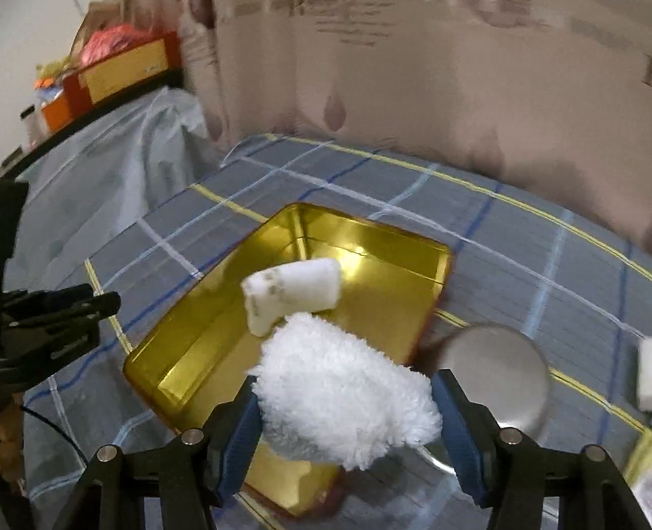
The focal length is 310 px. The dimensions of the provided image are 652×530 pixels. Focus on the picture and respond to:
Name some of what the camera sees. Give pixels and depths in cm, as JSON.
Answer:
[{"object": "tray", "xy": [210, 351], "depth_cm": 25.5}, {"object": "rolled towel", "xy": [291, 295], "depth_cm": 24.1}, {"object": "fluffy white cloth", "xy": [341, 396], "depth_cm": 10.1}, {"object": "steel bowl", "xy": [497, 376], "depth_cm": 17.0}]

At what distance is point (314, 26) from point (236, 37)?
0.148 metres

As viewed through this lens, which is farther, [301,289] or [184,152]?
[184,152]

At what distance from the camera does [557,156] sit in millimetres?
307

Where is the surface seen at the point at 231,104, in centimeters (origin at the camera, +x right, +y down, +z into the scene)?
(-19.6, -33.0, 56.1)

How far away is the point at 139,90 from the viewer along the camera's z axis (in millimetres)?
655

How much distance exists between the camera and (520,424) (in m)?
0.146

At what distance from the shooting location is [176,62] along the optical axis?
0.698 metres

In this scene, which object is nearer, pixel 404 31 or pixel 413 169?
pixel 404 31

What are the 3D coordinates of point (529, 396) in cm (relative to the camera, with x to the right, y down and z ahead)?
(13.0, 8.2, 15.6)

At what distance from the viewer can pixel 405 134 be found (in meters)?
0.458

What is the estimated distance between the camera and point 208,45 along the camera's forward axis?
1.563 ft

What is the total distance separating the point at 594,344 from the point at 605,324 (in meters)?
0.035

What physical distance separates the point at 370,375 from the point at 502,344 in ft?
0.437

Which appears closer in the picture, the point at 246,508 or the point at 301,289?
the point at 246,508

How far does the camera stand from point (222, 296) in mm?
278

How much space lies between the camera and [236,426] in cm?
8.0

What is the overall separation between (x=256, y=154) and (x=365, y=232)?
1.187 feet
